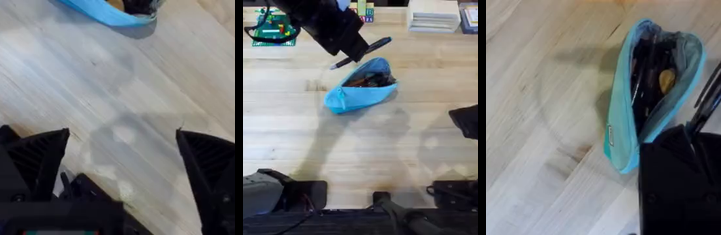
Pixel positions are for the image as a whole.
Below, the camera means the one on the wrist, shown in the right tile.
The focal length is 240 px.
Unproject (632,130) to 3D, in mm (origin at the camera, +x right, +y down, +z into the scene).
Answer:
(39, 18, 317)

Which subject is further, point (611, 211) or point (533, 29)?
point (611, 211)

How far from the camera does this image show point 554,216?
1.410ft

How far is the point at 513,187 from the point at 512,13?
0.283 m

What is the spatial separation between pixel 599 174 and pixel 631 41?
9.08 inches

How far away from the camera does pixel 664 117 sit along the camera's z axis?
1.044 feet

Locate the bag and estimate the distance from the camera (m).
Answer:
(624,111), 0.320 m

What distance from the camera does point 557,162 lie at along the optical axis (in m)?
0.421

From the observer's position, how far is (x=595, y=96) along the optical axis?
1.340ft

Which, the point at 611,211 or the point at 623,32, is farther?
the point at 611,211

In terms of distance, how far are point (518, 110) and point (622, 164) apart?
0.639ft

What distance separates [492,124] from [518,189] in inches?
4.59

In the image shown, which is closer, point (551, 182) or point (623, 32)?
point (623, 32)

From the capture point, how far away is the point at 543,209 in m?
0.429

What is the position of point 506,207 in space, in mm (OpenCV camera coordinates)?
(-164, 154, 430)

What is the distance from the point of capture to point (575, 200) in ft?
1.399

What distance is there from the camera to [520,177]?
42.4 cm

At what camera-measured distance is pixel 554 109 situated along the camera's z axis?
0.412 meters
